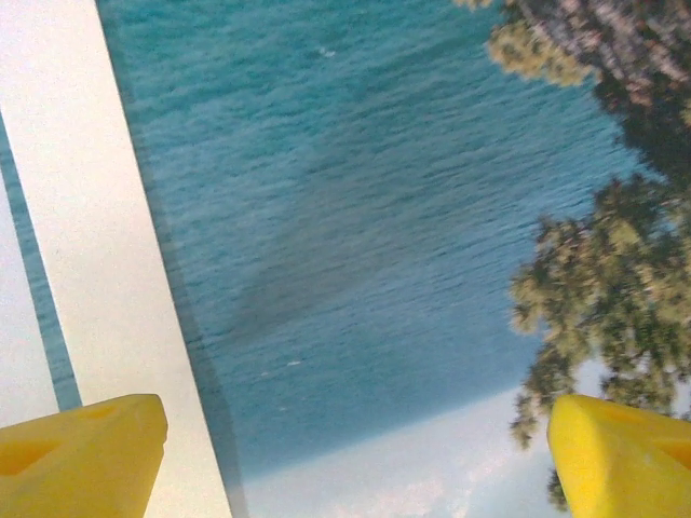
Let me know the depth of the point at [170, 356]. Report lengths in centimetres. 10.5 centimetres or so.
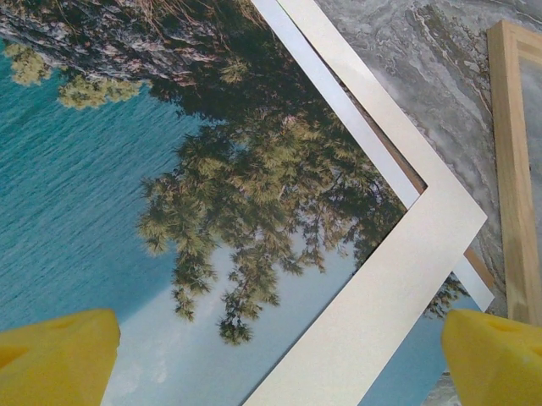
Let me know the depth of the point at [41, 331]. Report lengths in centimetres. 7.6 centimetres or so.
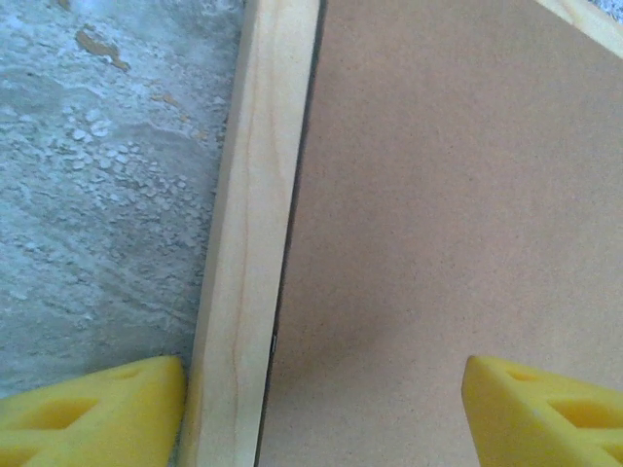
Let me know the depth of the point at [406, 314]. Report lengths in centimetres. 12.0 centimetres or so.
